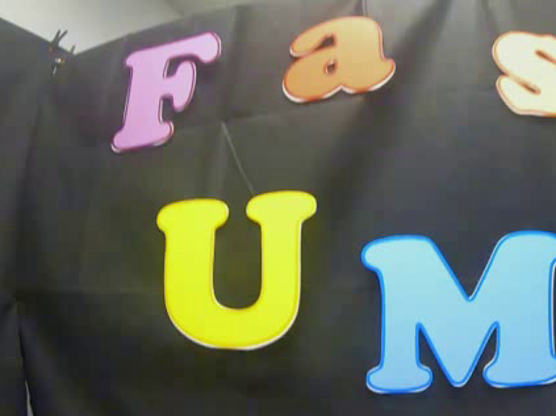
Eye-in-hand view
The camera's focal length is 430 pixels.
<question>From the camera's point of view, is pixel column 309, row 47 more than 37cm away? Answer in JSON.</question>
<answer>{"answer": true}</answer>
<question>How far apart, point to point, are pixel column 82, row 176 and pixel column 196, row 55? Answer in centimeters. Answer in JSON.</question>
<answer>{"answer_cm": 43.1}</answer>
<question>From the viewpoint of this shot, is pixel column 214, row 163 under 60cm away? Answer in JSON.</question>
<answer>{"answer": false}</answer>
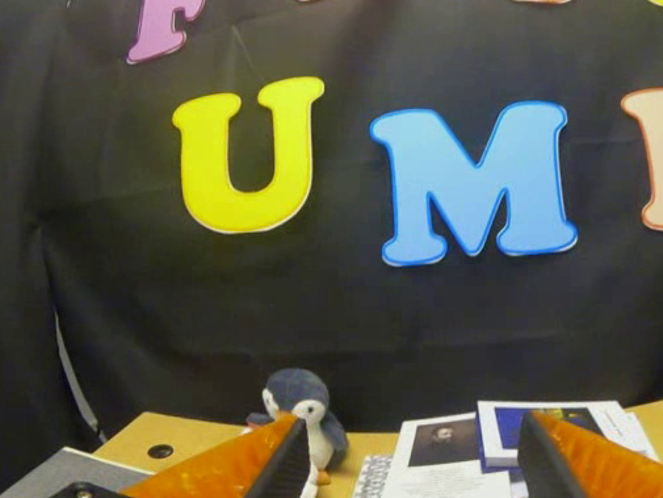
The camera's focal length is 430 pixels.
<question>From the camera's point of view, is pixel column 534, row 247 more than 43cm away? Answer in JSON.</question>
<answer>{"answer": true}</answer>
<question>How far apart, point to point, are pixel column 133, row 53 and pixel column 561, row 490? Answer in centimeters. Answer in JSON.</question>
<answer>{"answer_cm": 114.6}</answer>
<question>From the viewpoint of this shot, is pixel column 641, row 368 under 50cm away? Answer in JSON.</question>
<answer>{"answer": false}</answer>
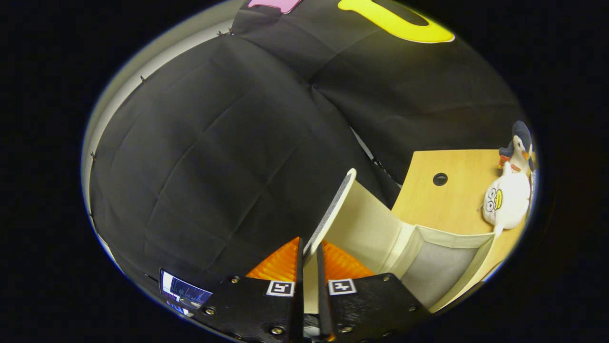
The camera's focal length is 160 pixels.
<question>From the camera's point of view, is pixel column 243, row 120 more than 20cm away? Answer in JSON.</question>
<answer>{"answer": true}</answer>
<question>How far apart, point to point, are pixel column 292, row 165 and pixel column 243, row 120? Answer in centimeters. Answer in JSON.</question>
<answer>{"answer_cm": 32.2}</answer>
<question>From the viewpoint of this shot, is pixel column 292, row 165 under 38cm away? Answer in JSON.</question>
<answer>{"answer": false}</answer>
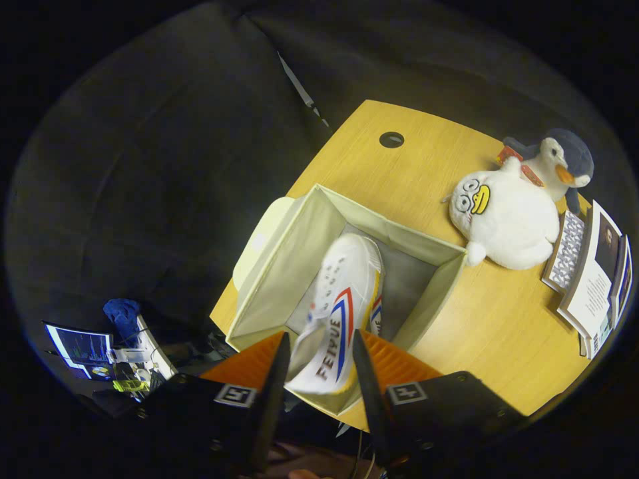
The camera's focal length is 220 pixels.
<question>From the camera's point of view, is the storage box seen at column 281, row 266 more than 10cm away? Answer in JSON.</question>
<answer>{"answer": true}</answer>
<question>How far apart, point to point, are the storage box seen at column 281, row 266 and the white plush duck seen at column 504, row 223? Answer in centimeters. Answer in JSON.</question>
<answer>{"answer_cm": 31.7}</answer>
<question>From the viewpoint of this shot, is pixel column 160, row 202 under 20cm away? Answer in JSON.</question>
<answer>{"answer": false}</answer>
